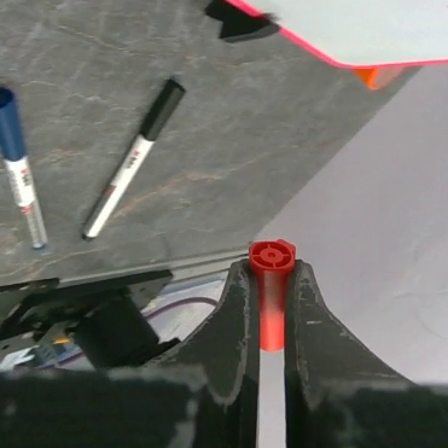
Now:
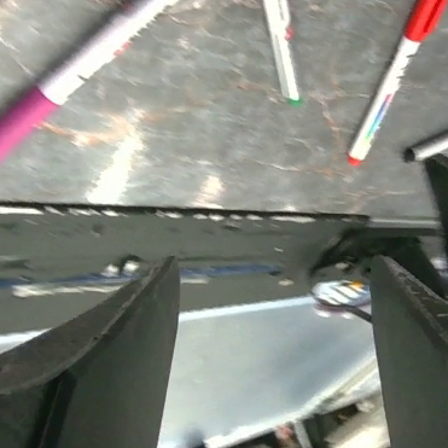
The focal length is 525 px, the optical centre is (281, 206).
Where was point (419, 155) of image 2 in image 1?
[97, 217]
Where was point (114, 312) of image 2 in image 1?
on the gripper
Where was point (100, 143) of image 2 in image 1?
out of view
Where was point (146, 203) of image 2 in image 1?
out of view
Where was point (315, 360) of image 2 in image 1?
hidden
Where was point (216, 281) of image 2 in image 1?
out of view
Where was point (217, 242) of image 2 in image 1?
out of view
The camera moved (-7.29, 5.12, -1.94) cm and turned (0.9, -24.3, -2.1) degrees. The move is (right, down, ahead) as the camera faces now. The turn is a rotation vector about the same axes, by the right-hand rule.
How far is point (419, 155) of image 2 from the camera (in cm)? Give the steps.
In image 1: (97, 217)
Lens distortion: small
With the camera's turn undone = (97, 217) rotated by (-0.9, 24.3, 2.1) degrees = (326, 222)
Disparity in x = 326 - 419 = -93 px
Pixels from centre = 326 - 281 = 45 px
Depth = (focal length · move right - pixels from centre · move ahead) / disparity = (525 · (-7.29) - 45 · (-1.94)) / (-93) = (-3827.25 - (-87.3)) / (-93) = -3739.95 / (-93) = 40.2 cm
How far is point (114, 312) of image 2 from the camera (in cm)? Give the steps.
In image 1: it moves with the camera, so can't triangulate
Depth ≈ 10.8 cm
